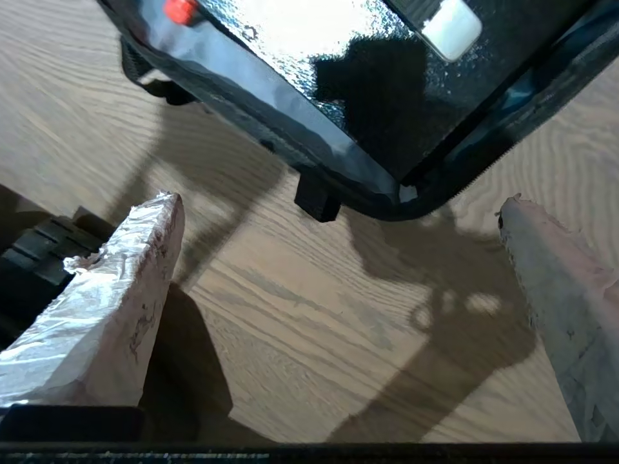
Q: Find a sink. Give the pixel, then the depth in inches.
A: I can't tell, because I don't see any sink.
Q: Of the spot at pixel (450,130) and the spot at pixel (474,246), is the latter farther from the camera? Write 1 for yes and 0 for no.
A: 1
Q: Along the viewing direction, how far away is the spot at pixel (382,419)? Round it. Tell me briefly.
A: Roughly 23 inches.
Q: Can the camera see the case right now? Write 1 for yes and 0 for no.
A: 1
